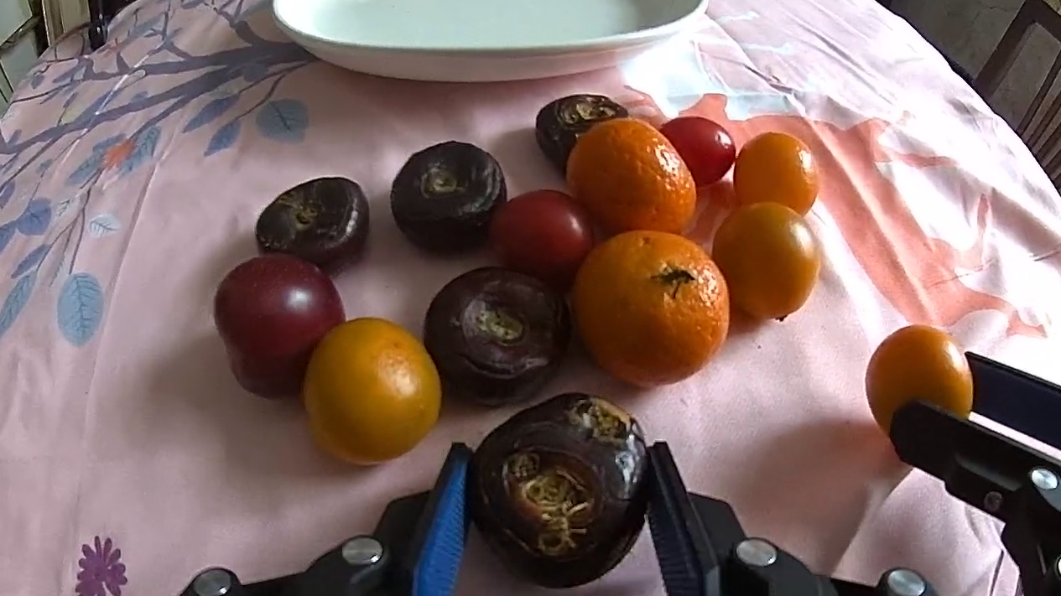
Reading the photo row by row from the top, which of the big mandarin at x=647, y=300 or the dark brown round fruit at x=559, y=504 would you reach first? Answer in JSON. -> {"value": "the big mandarin"}
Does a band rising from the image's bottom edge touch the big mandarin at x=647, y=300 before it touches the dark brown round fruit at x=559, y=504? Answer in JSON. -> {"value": "no"}
